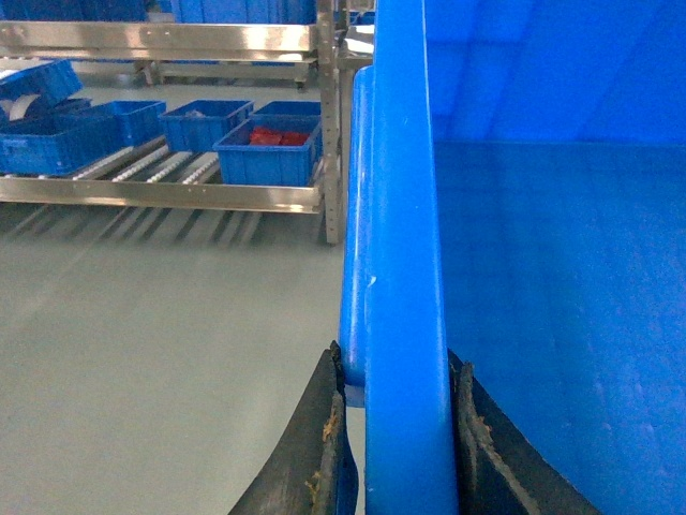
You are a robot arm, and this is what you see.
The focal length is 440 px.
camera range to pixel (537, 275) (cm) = 26.3
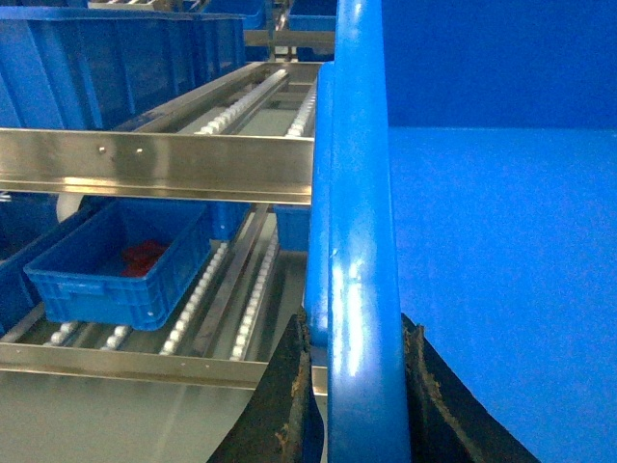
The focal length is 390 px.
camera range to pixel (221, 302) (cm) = 105.6
